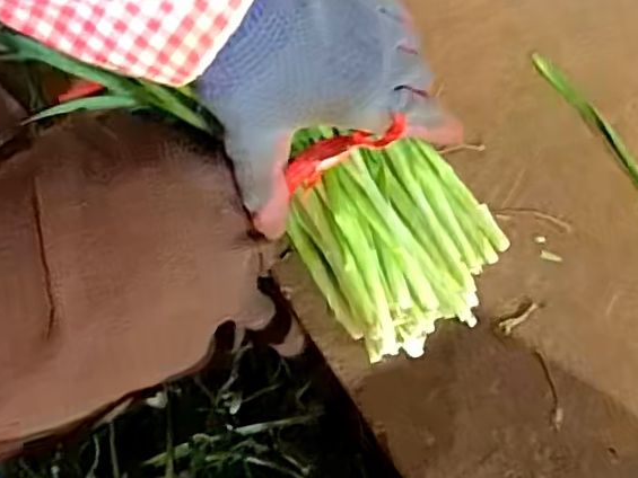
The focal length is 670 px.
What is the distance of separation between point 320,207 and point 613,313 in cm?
18.1

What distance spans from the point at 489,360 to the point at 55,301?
221 mm

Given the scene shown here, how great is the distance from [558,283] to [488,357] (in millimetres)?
59

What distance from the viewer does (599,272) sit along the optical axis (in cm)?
37.5

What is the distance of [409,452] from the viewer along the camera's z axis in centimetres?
35.6

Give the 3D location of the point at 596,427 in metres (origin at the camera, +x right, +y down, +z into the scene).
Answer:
(0.149, 0.101, 0.355)

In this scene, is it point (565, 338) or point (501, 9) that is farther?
point (501, 9)

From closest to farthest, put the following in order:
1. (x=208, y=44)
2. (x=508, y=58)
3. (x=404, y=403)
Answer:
(x=208, y=44) < (x=404, y=403) < (x=508, y=58)

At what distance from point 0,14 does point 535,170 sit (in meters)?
0.281

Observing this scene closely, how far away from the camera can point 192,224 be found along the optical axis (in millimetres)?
312

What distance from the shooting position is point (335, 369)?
36.7cm

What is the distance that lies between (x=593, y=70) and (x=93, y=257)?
12.10 inches

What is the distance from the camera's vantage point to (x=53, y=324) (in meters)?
0.304

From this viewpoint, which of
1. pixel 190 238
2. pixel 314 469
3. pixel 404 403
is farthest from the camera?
pixel 314 469

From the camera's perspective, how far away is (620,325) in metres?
0.368

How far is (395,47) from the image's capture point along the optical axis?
0.316 meters

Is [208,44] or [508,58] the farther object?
[508,58]

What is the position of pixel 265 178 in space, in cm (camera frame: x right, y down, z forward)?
(-2.5, -2.8, 31.9)

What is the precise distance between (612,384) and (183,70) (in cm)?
27.3

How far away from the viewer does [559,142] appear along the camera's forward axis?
39.1cm

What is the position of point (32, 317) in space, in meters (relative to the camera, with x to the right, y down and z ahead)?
(-0.126, 0.035, 0.303)

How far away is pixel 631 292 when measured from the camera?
1.220ft

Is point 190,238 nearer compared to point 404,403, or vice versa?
point 190,238
